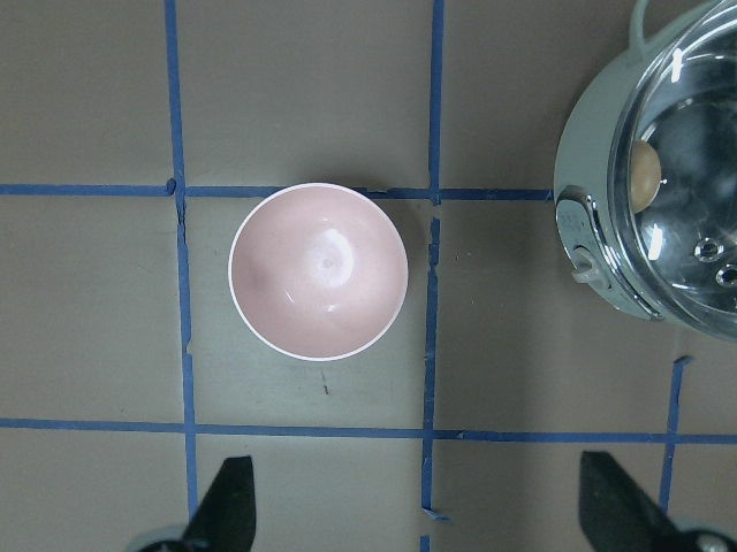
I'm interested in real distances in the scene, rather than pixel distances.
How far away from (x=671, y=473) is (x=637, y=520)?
1.645 ft

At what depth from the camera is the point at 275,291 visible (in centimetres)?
49.6

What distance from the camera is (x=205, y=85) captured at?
1.586ft

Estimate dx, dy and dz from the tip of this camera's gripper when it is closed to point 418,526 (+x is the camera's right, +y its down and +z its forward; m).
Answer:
(0.034, 0.199, 0.385)

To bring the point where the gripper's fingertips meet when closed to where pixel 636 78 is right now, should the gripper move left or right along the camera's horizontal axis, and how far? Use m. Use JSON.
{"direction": "right", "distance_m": 0.161}

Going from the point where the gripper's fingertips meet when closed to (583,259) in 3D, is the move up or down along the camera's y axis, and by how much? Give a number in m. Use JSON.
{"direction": "up", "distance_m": 0.071}

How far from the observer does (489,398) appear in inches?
20.54

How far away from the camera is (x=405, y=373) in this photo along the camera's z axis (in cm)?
52.0

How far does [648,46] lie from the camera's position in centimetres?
35.5

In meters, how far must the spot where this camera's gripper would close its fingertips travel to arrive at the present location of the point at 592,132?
0.32

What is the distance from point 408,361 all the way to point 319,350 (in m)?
0.10

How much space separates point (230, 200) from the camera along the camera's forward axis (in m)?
0.50

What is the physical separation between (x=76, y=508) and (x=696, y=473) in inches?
24.93

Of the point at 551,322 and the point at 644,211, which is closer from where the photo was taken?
the point at 644,211

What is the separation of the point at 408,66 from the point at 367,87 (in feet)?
0.13

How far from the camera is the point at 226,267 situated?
51.0 cm

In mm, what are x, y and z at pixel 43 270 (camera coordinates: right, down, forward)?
(-320, -4, 515)

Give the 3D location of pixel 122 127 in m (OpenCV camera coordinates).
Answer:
(-0.232, -0.137, 0.491)

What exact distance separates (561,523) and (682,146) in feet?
1.24

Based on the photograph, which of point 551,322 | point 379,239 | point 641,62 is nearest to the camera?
point 641,62

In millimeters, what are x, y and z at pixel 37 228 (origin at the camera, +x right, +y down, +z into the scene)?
(-321, -45, 508)

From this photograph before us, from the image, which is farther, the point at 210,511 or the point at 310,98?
the point at 310,98

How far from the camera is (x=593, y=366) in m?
0.51

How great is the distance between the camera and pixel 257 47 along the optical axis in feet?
1.56

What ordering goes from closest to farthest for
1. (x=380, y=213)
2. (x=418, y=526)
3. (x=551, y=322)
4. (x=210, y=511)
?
(x=210, y=511) < (x=380, y=213) < (x=551, y=322) < (x=418, y=526)

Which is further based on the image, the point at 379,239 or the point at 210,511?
the point at 379,239

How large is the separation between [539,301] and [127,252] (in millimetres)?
396
